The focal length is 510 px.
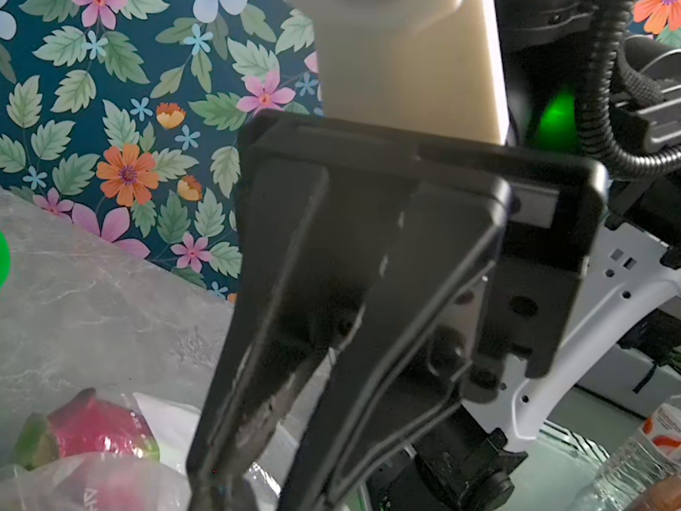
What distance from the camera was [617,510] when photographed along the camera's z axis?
0.939 m

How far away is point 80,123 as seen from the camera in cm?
63.9

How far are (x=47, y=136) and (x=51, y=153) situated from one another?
2.3 cm

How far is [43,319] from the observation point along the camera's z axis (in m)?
0.484

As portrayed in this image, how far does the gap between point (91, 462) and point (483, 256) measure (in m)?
0.266

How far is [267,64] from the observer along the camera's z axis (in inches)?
25.72

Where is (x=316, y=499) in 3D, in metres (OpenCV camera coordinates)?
(-0.007, 0.052, 0.124)

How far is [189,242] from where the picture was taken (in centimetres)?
74.4

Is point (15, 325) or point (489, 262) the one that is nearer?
point (489, 262)

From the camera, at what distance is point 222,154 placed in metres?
0.693

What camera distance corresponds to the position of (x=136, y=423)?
345 millimetres

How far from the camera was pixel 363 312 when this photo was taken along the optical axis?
0.131m

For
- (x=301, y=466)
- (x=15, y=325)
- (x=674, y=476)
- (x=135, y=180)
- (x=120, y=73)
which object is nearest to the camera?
(x=301, y=466)

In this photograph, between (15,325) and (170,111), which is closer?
(15,325)

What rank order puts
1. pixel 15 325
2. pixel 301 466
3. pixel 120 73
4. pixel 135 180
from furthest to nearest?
pixel 135 180 > pixel 120 73 > pixel 15 325 > pixel 301 466

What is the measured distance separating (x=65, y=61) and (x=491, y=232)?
655mm

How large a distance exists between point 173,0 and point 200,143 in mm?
177

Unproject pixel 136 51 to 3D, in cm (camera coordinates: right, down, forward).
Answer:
(-26.5, -25.0, 61.3)

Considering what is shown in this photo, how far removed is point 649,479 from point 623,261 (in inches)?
24.54

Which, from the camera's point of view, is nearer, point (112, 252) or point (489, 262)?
point (489, 262)

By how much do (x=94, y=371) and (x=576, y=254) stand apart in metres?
0.454

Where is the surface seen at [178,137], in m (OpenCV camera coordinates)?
(-0.227, -0.153, 0.675)

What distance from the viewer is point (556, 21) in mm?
184
